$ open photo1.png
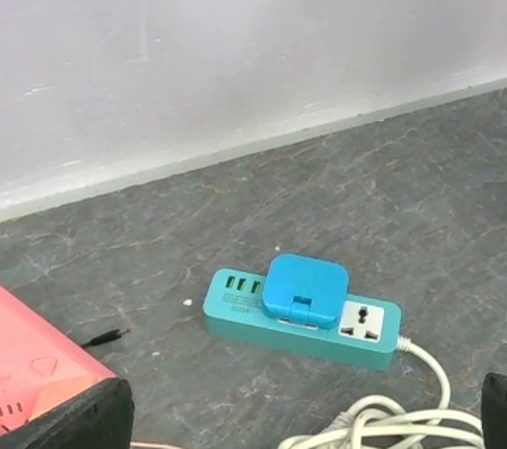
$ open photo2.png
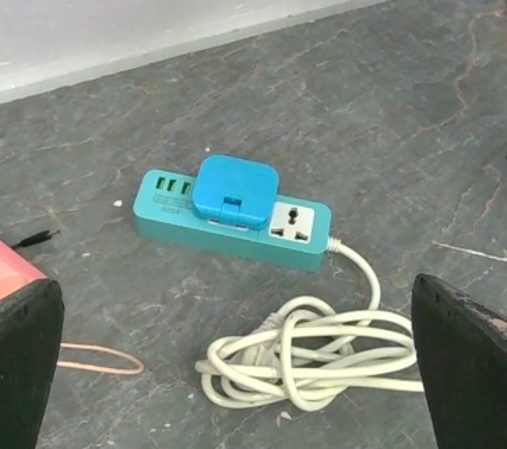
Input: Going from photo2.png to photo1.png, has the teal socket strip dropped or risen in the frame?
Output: dropped
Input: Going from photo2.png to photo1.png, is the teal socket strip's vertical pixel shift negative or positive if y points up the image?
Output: negative
